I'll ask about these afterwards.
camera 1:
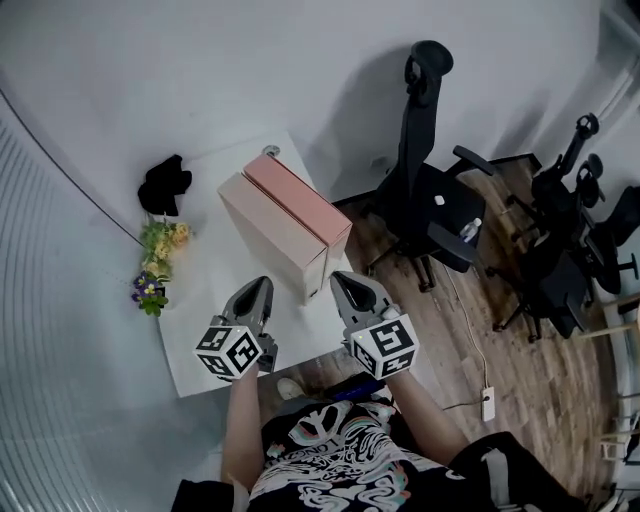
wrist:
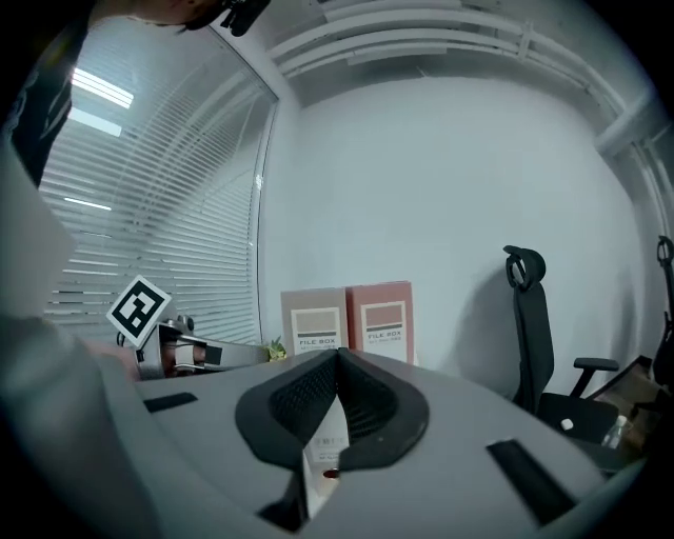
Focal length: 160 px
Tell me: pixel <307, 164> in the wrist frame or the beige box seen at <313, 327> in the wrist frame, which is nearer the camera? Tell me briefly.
The beige box seen at <313, 327> in the wrist frame, by the look of it.
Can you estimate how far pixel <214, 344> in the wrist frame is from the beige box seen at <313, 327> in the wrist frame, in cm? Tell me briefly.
The distance is about 10.7cm.
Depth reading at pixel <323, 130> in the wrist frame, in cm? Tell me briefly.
Pixel <323, 130> in the wrist frame sits about 94.4cm away.
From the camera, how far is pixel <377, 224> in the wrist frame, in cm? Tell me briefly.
Estimated at 77.5cm.
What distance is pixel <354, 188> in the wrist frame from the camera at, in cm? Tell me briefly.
Maybe 83.0cm.
